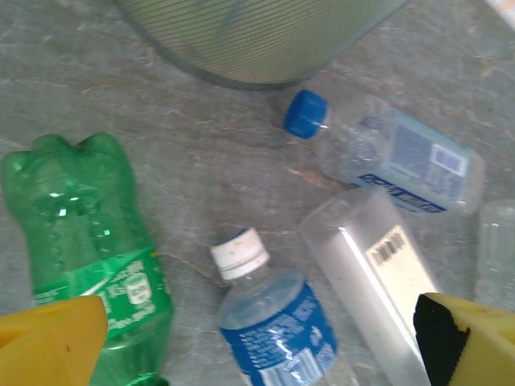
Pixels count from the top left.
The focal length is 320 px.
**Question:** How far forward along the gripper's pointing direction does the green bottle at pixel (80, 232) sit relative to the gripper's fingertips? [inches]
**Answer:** 2.2 in.

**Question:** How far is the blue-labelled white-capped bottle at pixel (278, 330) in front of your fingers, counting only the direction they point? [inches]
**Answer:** 2.0 in.

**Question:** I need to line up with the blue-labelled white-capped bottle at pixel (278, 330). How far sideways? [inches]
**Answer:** Right by 0.4 in.

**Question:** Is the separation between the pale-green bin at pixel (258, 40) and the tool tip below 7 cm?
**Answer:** No.

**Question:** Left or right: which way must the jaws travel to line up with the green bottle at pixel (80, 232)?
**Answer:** Left.

